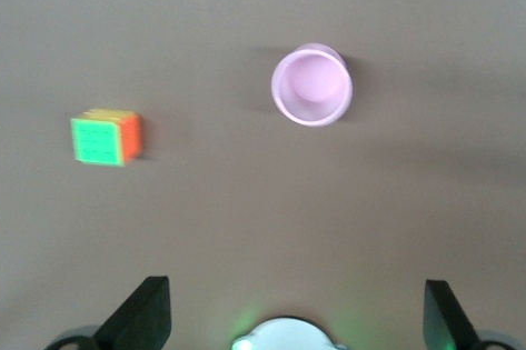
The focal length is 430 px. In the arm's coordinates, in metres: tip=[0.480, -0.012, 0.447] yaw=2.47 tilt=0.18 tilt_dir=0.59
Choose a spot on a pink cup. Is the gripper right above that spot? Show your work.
Pink cup: at (311, 86)
Going straight down, the gripper lands at: (332, 115)
Gap right in the image: about -0.030 m
Gap up in the image: about 0.025 m
Image right, in the arm's axes = (cos(yaw), sin(yaw)) = (cos(2.47), sin(2.47)) = (-0.783, 0.622)
Image up, in the arm's axes = (-sin(yaw), cos(yaw)) = (-0.622, -0.783)
Move = gap right * image right + gap up * image up = -0.030 * (-0.783, 0.622) + 0.025 * (-0.622, -0.783) = (0.008, -0.038) m
Target = tip + move = (0.480, -0.012) + (0.008, -0.038) = (0.488, -0.050) m
Distance to move = sqrt(0.008^2 + (-0.038)^2) = 0.039 m
Lined up (within 0.02 m)? 0.039 >= 0.02, so no
